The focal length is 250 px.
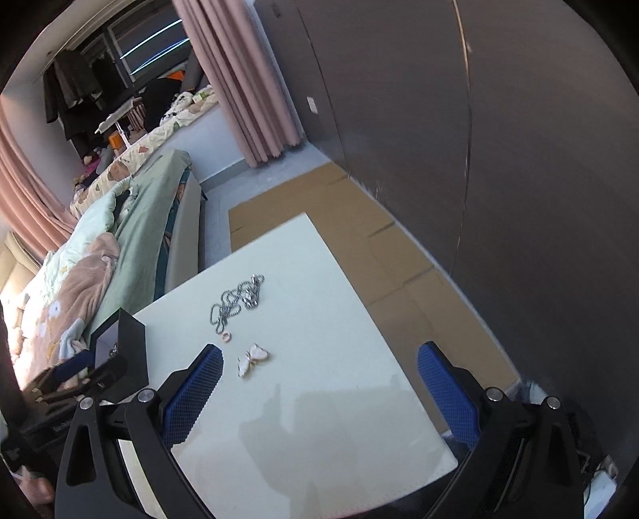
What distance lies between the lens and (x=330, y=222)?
1029mm

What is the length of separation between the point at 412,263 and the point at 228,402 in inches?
28.22

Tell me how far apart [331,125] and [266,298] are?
105.8cm

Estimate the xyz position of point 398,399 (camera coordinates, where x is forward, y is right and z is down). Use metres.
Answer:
(0.181, 0.067, 0.105)

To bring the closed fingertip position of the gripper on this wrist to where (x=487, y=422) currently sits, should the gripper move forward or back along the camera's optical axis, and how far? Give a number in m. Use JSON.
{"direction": "back", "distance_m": 0.077}

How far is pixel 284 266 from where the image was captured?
1.038 feet

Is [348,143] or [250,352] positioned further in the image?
[348,143]

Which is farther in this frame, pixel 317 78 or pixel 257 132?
pixel 257 132

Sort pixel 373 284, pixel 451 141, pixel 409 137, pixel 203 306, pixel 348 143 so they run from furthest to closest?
pixel 348 143
pixel 373 284
pixel 409 137
pixel 451 141
pixel 203 306

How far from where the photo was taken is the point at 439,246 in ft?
2.272

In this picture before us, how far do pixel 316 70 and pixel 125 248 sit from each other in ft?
3.306

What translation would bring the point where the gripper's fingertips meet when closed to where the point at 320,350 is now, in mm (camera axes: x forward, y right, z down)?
(104, 1, 38)

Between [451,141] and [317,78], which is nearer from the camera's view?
[451,141]

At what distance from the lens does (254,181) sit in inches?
58.78

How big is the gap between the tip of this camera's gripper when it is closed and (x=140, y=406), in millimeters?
95

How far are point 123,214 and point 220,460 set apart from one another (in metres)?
0.988

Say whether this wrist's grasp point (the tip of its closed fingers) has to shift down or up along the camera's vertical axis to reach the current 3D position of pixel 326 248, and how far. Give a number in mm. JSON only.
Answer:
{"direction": "up", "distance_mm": 69}

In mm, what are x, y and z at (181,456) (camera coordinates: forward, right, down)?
(193, -160, 212)

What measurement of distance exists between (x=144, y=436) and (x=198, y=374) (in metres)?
0.040

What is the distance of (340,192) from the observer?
113.6cm

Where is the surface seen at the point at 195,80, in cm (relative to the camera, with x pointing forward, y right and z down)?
(118.5, -89.6, -139.9)

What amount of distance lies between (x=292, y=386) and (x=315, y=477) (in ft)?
0.309

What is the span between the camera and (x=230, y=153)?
153.5 centimetres

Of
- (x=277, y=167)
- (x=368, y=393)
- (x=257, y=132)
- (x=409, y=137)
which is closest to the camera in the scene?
(x=368, y=393)

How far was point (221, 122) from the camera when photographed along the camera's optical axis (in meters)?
1.348

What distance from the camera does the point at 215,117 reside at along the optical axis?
1.307 m

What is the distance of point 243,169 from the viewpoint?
1640 mm
